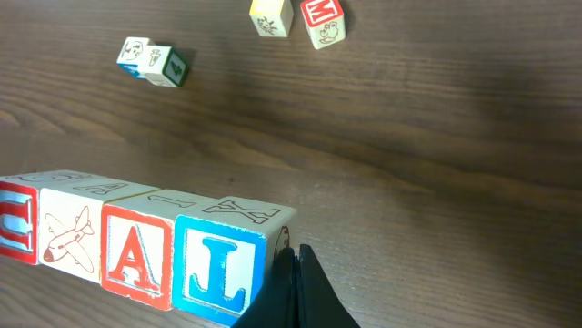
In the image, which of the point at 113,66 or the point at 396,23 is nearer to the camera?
the point at 396,23

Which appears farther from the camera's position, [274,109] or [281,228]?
[274,109]

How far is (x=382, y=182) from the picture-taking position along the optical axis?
0.226 m

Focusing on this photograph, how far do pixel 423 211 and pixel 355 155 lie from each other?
65 millimetres

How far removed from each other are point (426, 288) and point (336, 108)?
0.151 metres

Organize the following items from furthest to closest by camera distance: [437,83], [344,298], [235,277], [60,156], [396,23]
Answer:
1. [60,156]
2. [396,23]
3. [437,83]
4. [344,298]
5. [235,277]

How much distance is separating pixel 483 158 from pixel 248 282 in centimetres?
20.5

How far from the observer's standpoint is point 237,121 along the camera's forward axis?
0.894 feet

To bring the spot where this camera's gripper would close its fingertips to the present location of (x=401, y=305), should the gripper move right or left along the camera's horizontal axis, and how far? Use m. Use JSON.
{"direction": "right", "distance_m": 0.078}

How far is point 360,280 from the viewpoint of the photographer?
0.211 metres

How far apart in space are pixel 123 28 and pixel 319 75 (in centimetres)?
25.2

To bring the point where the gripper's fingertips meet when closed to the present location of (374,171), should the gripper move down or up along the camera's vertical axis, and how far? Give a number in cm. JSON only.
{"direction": "up", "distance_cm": 2.8}

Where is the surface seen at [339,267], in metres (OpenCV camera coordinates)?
(0.038, 0.077, 0.217)

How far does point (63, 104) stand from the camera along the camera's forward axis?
0.337 meters

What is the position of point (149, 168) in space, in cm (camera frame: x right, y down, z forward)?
(-13.3, 0.5, 28.3)

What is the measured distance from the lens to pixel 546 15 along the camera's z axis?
22.9 centimetres

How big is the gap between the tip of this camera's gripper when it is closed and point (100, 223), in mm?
64

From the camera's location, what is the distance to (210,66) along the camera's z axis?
29.8cm

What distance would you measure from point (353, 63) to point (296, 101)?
61 mm

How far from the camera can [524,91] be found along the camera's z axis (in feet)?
0.717

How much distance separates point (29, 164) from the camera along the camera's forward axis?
0.324 meters

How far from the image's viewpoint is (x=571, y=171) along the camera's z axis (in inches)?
7.77

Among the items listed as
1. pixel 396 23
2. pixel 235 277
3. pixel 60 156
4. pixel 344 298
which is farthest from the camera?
pixel 60 156

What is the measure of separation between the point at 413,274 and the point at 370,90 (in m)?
0.147

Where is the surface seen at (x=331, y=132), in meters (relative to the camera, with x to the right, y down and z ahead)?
(0.036, -0.025, 0.247)

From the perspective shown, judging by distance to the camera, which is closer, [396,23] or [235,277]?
[235,277]

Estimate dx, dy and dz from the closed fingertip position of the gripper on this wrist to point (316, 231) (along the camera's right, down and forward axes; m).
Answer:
(0.022, 0.018, 0.134)
